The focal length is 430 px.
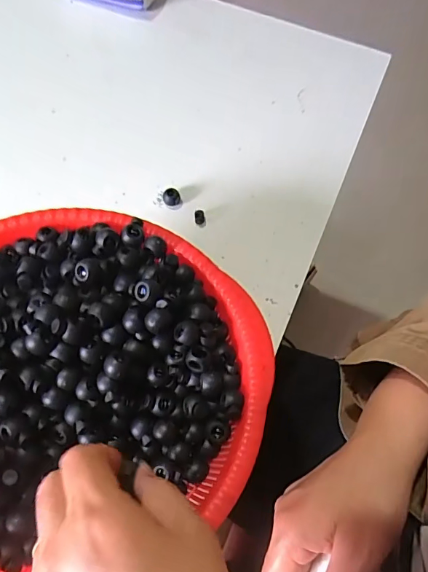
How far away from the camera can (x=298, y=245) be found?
15.86 inches

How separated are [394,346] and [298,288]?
116 mm

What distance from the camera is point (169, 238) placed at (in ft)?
0.971

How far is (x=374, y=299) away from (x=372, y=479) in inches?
32.98

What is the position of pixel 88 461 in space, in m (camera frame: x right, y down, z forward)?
(-0.056, 0.078, 0.177)

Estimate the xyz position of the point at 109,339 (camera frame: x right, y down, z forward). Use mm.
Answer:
(-63, 33, 251)

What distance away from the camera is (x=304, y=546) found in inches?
8.93

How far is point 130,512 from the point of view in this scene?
0.161 meters

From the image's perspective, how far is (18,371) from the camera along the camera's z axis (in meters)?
0.234

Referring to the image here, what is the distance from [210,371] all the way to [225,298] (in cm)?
4.9

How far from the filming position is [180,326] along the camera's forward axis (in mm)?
259

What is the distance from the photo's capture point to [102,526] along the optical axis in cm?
15.1

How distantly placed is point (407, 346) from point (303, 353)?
17.1cm

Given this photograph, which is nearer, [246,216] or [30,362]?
[30,362]

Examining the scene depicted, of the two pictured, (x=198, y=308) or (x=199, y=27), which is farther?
(x=199, y=27)

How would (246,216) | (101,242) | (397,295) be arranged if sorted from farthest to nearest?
(397,295) > (246,216) > (101,242)

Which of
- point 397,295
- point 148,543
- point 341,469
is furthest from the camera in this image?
point 397,295

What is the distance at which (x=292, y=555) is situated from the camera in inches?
8.97

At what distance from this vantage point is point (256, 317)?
0.268m

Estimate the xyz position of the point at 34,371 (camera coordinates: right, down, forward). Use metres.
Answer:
(-0.104, 0.051, 0.237)

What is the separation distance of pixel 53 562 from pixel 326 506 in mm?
150

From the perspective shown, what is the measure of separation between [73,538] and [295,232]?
1.056 feet
